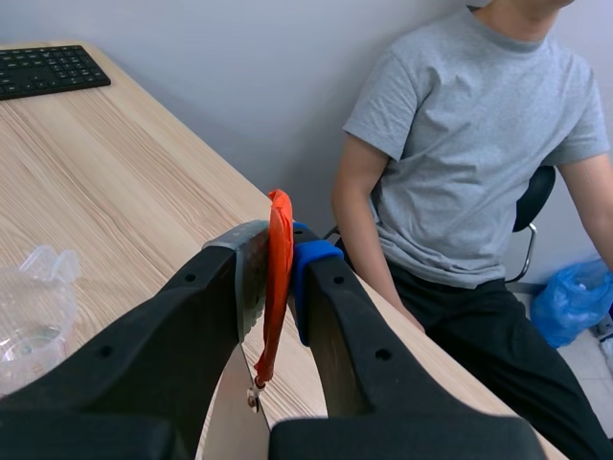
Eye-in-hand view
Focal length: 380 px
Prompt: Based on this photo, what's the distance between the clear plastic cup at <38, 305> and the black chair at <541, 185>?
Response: Somewhere around 987 millimetres.

